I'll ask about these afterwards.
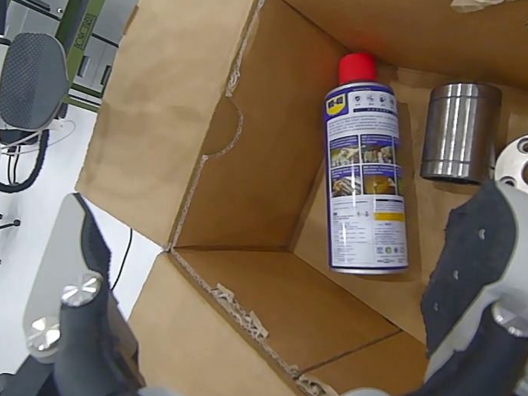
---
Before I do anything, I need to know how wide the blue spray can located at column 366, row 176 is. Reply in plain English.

It's about 5.9 cm across.

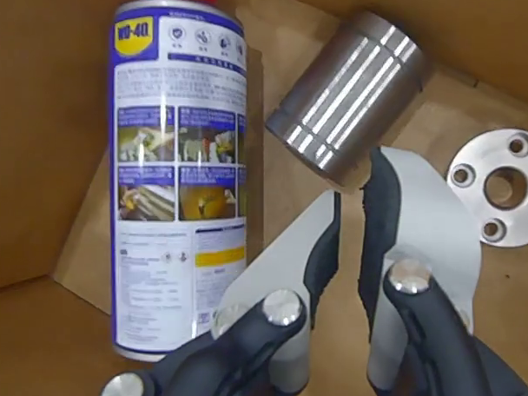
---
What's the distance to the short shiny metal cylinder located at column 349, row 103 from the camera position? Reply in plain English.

18.3 cm.

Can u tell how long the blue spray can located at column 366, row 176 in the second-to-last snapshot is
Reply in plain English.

Probably 18.9 cm.

